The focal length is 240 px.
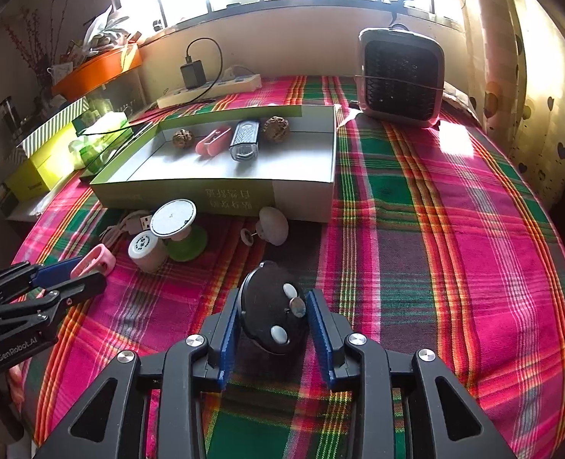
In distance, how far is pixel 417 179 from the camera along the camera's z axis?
0.625 feet

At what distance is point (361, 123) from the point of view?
27.5 centimetres

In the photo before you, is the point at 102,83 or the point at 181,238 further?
the point at 102,83

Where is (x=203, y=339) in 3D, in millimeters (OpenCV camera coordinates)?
(-28, 39, 75)

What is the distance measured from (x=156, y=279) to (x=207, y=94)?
17.65 inches

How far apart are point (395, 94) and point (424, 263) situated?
223 mm

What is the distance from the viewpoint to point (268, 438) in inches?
3.12

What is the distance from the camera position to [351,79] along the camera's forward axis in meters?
0.46

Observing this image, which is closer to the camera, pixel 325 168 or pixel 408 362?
pixel 408 362

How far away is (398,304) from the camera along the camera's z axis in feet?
0.39

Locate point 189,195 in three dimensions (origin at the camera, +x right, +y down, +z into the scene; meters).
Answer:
(-0.071, -0.026, 0.167)

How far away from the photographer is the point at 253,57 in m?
0.47

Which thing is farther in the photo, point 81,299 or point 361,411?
point 81,299

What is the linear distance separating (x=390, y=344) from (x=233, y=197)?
0.445ft

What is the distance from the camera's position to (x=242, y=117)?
258 mm

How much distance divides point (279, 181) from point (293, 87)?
0.39 m

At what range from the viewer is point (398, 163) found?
20.9 cm

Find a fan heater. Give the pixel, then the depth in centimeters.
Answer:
(401,79), 21.8 centimeters
